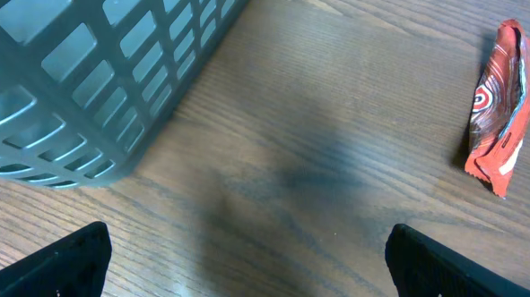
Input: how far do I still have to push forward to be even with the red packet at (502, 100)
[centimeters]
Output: 15.9 cm
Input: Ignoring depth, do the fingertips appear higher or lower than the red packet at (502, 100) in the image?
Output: lower
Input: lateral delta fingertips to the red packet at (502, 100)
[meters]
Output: 0.214 m right
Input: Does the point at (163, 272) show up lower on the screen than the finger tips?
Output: yes
